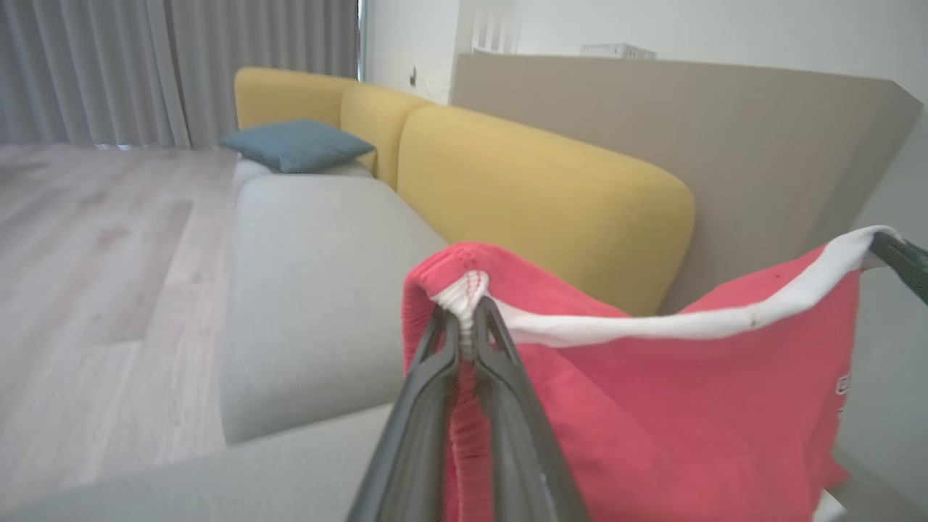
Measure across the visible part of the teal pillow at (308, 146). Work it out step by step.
Real size ~ 62.5 cm
Endpoints: (225, 146), (373, 146)
Size in pixels = 373 - 225 = 148 px
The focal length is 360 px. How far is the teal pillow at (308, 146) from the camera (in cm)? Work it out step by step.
Distance from the camera = focal length * real size / size in pixels = 360 * 62.5 / 148 = 152.0 cm
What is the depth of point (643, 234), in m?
0.659
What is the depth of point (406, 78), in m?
2.178
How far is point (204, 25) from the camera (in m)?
2.568
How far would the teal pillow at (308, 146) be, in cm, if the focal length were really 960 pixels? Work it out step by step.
Distance from the camera = focal length * real size / size in pixels = 960 * 62.5 / 148 = 405.4 cm
